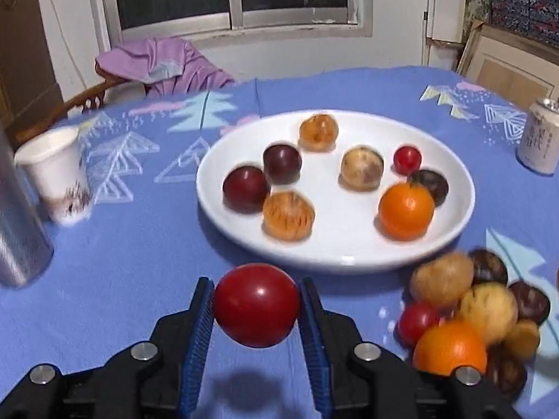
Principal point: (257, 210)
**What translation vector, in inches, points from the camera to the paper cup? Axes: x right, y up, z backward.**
-7.3, 1.6, -10.8

